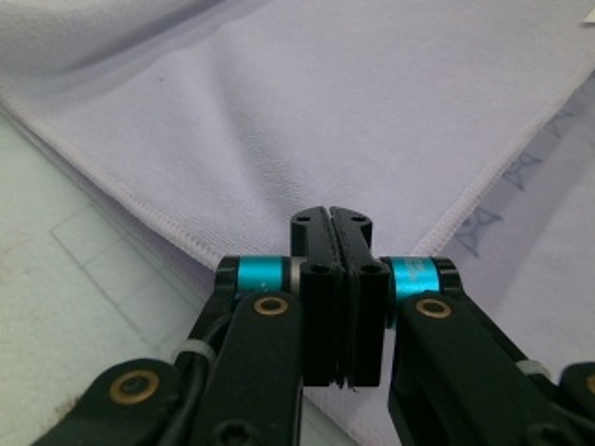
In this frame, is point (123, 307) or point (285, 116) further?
point (285, 116)

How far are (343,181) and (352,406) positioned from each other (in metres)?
0.10

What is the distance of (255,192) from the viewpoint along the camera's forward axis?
7.33 inches

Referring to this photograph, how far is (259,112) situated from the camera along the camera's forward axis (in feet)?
0.70

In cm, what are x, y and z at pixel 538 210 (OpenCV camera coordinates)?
(11.8, -0.6, 19.9)

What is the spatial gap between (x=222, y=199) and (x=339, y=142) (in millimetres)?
70

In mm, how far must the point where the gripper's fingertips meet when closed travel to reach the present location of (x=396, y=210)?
84

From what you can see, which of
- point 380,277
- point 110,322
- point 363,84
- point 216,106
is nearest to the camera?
point 380,277

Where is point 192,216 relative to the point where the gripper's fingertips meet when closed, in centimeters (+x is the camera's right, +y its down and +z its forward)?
(-5.3, -1.0, 6.1)

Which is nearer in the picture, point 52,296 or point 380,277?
point 380,277

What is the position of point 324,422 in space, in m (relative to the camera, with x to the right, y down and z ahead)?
(0.008, 0.062, 0.124)

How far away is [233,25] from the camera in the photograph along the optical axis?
0.846 feet

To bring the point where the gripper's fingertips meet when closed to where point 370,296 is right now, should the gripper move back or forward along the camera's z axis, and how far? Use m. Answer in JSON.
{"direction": "back", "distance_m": 0.032}

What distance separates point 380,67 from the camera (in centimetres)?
24.7

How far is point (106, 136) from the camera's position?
7.85 inches

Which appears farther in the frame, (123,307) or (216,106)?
(216,106)

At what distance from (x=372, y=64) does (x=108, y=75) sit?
6.08 inches

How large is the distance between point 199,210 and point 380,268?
0.11 metres

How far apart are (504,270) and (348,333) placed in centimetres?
12.2

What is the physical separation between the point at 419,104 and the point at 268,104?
8.6cm

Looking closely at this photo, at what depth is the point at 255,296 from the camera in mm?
75

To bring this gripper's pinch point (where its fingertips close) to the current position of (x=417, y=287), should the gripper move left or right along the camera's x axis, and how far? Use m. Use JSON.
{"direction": "right", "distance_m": 0.018}

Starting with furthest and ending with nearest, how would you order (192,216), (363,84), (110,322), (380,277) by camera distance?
(363,84), (192,216), (110,322), (380,277)

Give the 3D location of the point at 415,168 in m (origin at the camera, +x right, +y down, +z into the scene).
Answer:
(0.059, -0.028, 0.204)

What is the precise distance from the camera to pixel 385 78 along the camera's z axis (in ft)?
0.79

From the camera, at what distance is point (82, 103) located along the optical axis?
0.21m

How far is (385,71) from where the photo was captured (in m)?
0.24
